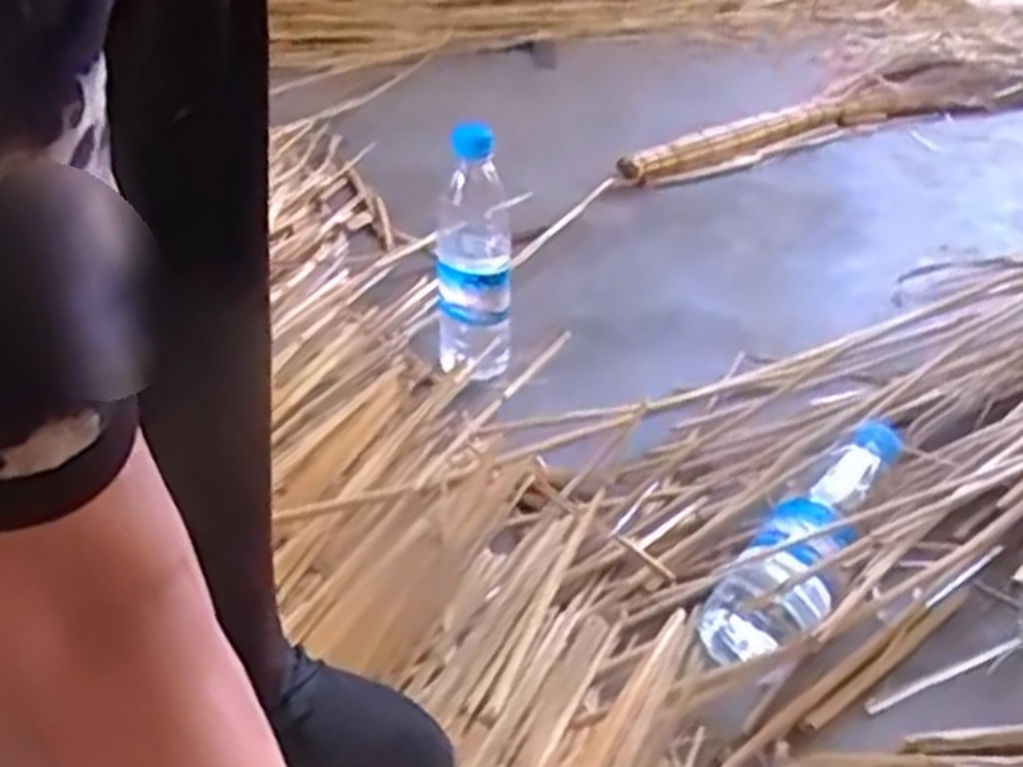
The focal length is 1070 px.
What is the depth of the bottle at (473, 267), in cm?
91.6
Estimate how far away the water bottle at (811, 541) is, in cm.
71.0
